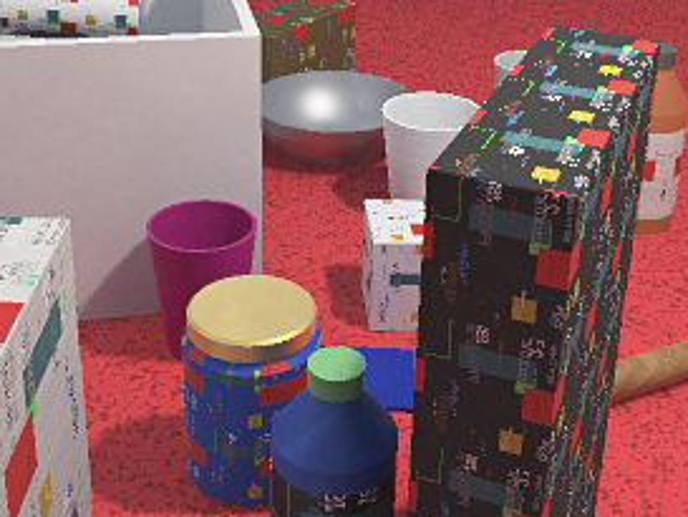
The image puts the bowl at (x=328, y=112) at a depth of 118.6 cm.
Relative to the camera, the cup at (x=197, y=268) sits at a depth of 77.4 cm.
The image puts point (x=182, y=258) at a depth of 77.1 cm.
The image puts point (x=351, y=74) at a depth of 118.3 cm.
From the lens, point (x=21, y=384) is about 50.9 cm away.
